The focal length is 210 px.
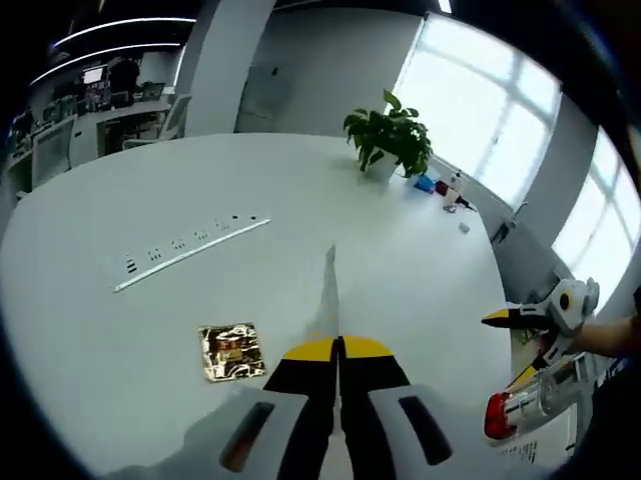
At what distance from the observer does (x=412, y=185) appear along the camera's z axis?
97.8 cm

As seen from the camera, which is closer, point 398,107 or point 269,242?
point 269,242

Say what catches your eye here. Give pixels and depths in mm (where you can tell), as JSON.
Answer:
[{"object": "white power strip", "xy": [190, 254], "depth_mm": 257}, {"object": "small gold foil packet", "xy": [231, 351], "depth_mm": 180}, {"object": "red band", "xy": [497, 416]}, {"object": "white round table", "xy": [200, 310], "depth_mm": 204}, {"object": "potted plant", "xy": [390, 141], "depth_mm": 690}]

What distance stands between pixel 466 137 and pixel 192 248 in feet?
7.745

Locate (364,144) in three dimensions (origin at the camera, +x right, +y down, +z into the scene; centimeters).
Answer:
(15.0, -36.1, 73.8)

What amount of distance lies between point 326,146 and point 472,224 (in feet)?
2.807

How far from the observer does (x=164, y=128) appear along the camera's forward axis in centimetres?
98.6

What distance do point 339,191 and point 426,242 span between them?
27.8 cm

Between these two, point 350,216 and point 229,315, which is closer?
point 229,315

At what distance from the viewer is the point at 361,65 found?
5.973 feet

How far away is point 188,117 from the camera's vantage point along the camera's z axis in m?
1.771

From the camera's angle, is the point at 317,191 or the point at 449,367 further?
the point at 317,191

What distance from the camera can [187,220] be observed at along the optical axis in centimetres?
30.5

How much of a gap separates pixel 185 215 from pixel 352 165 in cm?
72.3

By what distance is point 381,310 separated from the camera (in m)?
0.290

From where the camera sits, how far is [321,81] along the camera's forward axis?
213.9 cm

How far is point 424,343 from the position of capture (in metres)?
0.260

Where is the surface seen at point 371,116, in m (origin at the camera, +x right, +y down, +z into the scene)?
(0.171, -0.454, 0.673)
